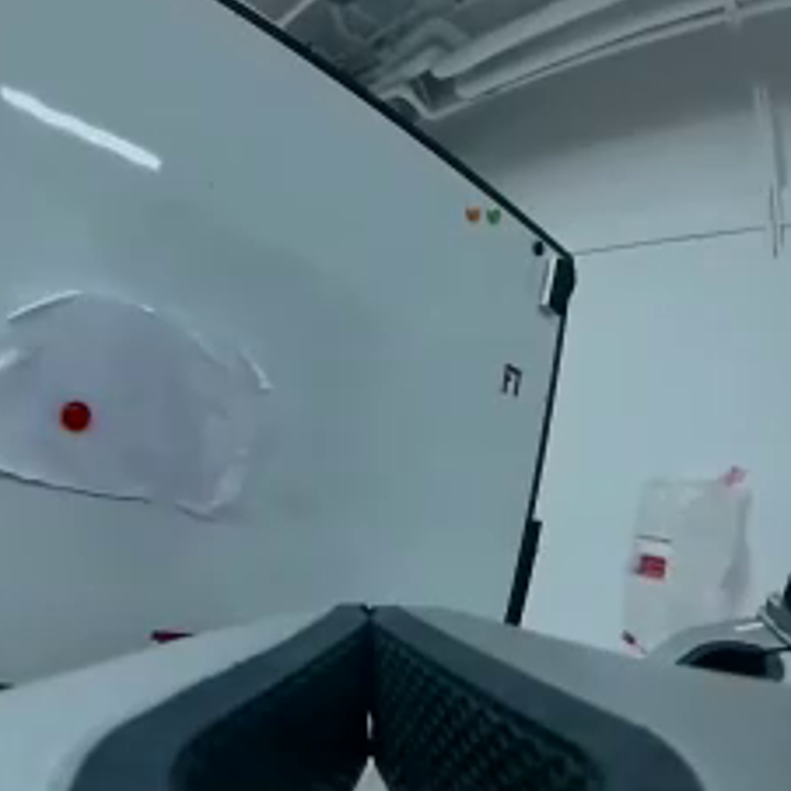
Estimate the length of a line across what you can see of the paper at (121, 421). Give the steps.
Actual size ≈ 22.8 cm
Endpoints: (103, 496), (151, 305)
Apparent size = √((151 - 103)² + (496 - 305)²) = 197 px
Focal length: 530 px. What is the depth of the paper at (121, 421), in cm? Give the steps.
Depth = focal length · actual size / apparent size = 530 · 22.8 / 197 = 61.3 cm
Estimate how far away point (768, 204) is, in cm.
149.4
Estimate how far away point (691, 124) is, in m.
1.794
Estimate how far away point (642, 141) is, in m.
1.931
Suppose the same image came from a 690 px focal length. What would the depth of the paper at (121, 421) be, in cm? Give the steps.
Depth = focal length · actual size / apparent size = 690 · 22.8 / 197 = 79.9 cm
